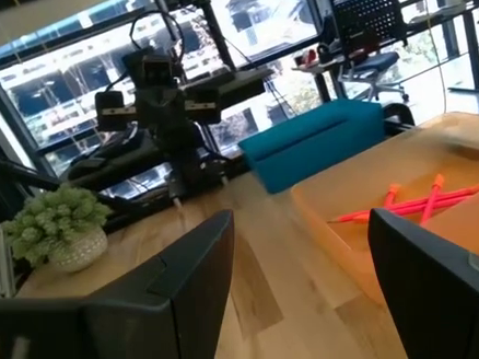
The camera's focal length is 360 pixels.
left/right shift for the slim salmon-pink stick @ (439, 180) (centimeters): right: 18.7
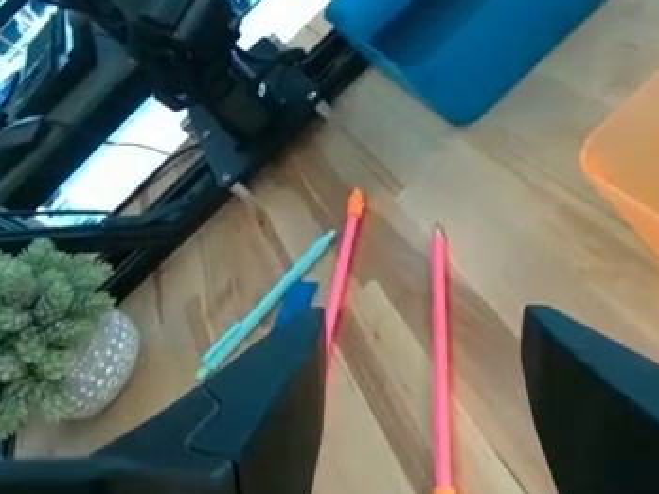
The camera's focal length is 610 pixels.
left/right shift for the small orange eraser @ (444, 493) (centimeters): right: 2.1
